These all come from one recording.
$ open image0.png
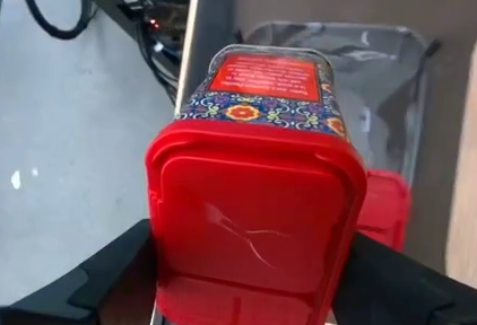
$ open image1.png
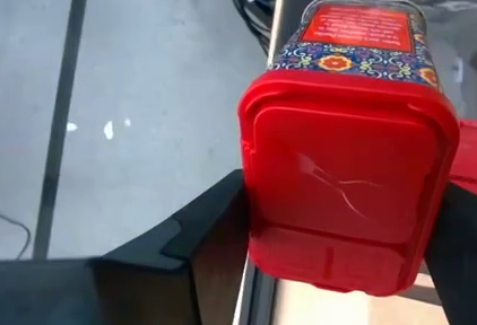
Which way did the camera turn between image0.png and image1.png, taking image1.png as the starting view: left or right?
right
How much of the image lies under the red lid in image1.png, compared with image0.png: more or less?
more
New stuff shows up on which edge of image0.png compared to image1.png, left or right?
right
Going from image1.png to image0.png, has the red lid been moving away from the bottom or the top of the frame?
the top
